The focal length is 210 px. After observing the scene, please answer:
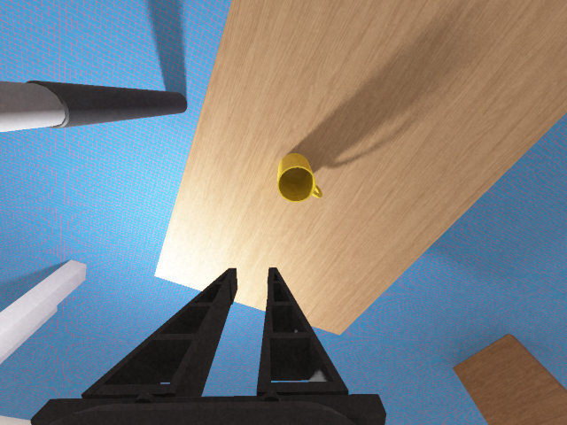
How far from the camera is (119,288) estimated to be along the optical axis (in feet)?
5.137

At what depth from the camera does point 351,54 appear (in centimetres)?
41.4

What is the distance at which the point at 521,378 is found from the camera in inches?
65.41

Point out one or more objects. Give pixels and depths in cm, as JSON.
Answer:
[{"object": "mug", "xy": [296, 179], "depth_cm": 53.0}]

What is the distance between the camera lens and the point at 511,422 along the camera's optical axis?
161.8 cm

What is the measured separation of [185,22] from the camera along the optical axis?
0.856m

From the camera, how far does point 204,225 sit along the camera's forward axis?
0.598 metres

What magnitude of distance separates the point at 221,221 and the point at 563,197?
6.261ft

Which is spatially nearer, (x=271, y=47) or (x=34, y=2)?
(x=271, y=47)

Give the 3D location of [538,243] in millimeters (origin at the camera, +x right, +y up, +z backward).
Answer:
(1667, -200, -1377)

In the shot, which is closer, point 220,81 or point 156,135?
point 220,81

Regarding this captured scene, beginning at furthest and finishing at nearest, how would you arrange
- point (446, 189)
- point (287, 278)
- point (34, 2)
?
point (34, 2) > point (287, 278) > point (446, 189)

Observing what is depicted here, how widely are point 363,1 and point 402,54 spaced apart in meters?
0.119

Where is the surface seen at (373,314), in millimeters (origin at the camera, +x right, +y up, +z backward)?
(732, -833, -1711)

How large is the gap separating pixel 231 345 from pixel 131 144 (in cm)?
179.4

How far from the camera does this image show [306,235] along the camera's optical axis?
2.019ft

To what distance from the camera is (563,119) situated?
1.027 meters

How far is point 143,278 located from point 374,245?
160.3 cm
